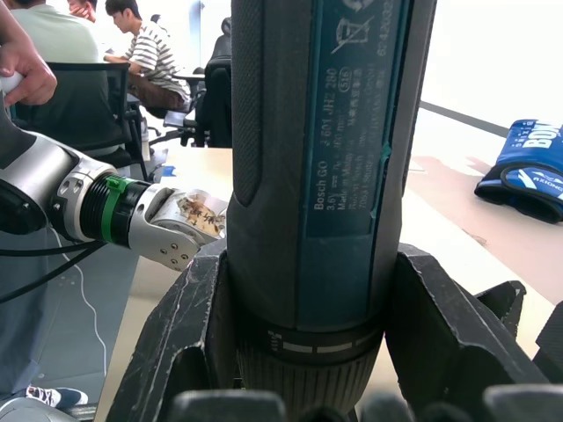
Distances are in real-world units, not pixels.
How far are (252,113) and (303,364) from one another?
5.2cm

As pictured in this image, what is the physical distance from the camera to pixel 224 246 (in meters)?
0.08

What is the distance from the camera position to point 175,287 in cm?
6.8

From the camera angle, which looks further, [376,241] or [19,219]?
[19,219]

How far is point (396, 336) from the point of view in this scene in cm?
7.7

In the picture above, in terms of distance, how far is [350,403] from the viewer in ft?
0.28

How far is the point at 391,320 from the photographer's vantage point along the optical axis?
0.08 meters

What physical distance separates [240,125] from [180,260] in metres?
0.23

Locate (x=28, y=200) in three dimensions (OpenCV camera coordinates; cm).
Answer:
(-18.8, -0.6, 25.4)

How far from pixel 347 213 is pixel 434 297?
0.072ft

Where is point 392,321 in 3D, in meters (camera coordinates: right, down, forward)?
(0.025, 0.025, 0.078)

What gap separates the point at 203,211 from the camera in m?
0.28

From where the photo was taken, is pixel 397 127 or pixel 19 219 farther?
pixel 19 219

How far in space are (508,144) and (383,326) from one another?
2.317 feet

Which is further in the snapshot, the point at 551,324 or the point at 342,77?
the point at 551,324

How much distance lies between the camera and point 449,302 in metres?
0.06

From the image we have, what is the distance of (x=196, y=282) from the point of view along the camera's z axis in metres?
0.07

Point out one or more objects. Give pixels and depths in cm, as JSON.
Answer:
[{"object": "electric screwdriver", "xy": [321, 176], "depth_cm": 5.9}]
